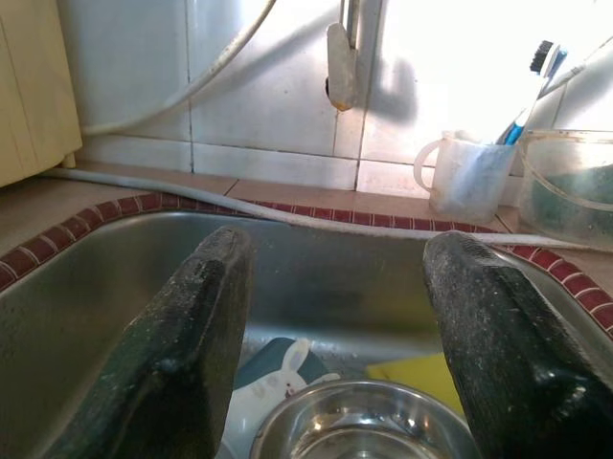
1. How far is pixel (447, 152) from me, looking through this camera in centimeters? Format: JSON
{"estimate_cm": 36}
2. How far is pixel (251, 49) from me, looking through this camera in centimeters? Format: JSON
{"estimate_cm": 39}
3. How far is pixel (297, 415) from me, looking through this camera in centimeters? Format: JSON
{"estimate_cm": 26}
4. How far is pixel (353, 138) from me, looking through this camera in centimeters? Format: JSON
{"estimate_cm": 41}
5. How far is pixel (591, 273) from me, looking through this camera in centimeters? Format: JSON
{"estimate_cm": 30}
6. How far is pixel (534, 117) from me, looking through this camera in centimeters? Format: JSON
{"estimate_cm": 39}
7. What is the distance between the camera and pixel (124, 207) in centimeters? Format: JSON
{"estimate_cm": 35}
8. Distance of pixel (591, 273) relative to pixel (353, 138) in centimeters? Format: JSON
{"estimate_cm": 24}
